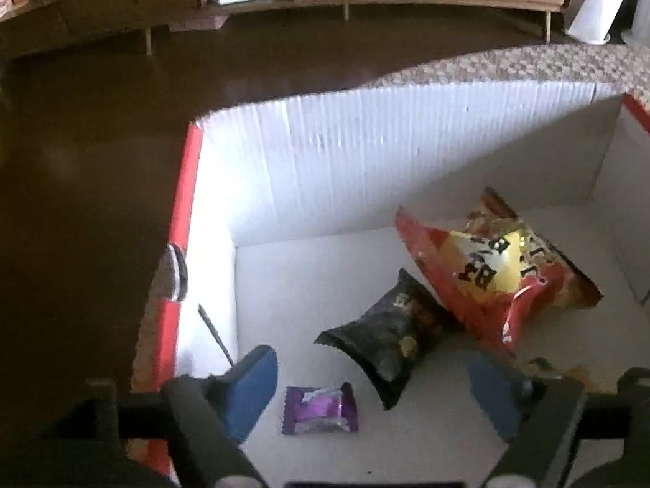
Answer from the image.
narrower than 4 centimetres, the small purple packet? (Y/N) Y
